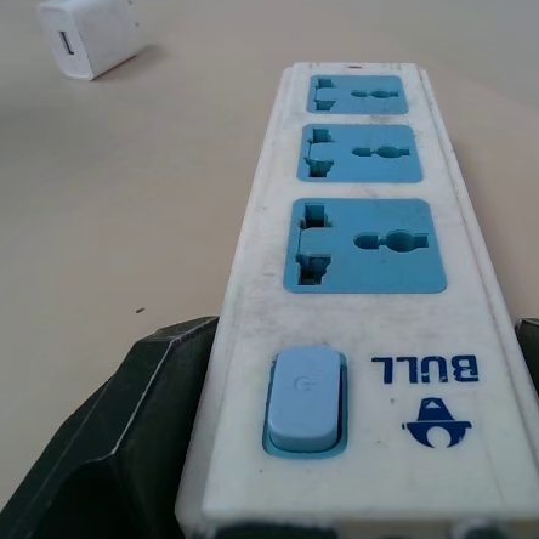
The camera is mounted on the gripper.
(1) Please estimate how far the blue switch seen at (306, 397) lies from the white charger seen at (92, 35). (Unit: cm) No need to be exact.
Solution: 23 cm
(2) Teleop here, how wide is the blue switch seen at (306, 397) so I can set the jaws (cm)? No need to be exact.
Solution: 1 cm
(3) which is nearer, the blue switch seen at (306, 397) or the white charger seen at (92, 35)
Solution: the blue switch
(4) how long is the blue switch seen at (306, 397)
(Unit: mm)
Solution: 16 mm
